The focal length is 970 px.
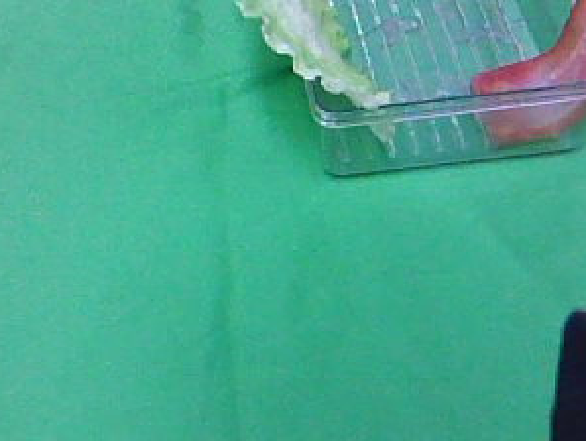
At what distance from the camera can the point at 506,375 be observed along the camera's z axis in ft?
1.29

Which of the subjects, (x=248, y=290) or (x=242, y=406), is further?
(x=248, y=290)

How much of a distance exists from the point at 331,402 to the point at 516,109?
0.15 metres

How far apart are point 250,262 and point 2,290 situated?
0.351 ft

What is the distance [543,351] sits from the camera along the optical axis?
0.40 metres

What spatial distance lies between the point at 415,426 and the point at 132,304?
0.411 feet

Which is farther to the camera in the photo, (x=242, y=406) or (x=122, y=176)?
(x=122, y=176)

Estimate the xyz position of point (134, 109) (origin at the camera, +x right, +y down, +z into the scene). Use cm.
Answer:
(-7.9, -5.5, 47.5)

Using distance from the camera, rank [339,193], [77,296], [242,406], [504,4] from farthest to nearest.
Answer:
[504,4] > [339,193] > [77,296] > [242,406]

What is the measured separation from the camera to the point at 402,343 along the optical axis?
40.1cm

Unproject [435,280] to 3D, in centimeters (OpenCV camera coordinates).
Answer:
(6.0, 2.5, 41.8)

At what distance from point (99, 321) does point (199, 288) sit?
4.4 centimetres

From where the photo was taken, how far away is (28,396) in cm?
38.8

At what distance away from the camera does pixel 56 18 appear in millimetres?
513

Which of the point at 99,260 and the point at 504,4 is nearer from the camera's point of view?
the point at 99,260

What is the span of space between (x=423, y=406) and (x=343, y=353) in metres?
0.04

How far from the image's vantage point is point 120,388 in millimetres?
389

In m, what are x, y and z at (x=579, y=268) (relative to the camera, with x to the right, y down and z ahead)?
(0.120, 0.020, 0.421)

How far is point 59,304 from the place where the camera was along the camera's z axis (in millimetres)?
412

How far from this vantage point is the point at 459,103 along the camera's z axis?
1.352 feet

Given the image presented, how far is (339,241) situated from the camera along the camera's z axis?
0.43m

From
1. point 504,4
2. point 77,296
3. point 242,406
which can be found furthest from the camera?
point 504,4

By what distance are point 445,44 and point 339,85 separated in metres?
0.12
